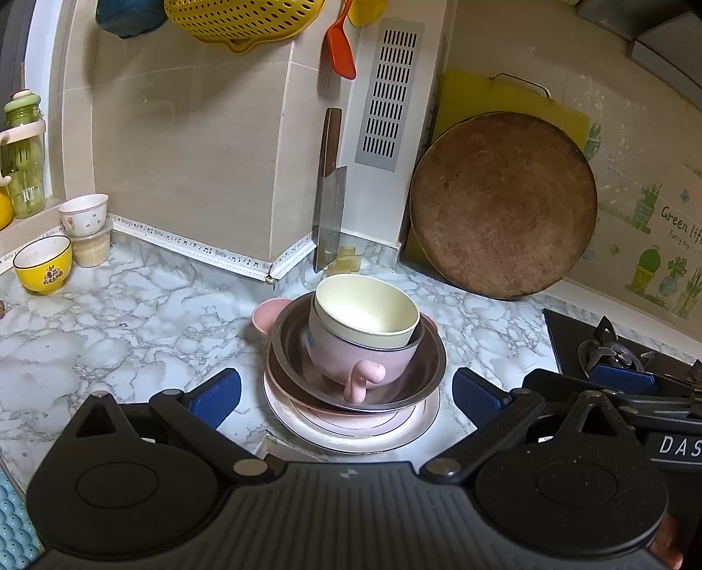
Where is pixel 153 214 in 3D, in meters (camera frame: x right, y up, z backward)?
(-0.349, 0.139, -0.503)

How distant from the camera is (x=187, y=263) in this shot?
503mm

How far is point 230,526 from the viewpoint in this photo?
0.04m

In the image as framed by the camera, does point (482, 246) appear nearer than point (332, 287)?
No

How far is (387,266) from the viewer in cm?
66.5

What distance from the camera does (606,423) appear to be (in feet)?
0.23

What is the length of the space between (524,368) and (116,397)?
580 mm

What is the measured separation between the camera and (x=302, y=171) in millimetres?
467

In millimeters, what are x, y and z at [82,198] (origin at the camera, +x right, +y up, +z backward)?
(-540, 190, -484)

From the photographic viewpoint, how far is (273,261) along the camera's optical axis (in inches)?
18.72

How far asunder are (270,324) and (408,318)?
163mm

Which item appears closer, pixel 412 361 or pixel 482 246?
pixel 412 361

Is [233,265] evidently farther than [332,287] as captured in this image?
Yes

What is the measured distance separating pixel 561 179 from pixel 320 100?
0.44 m

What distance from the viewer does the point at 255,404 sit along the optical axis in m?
0.34

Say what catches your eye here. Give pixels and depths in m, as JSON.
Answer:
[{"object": "steel bowl", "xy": [420, 372], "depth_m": 0.337}, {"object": "pink mug", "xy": [351, 355], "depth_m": 0.294}]

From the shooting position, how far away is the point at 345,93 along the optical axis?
0.50 meters

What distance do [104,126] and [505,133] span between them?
29.36 inches
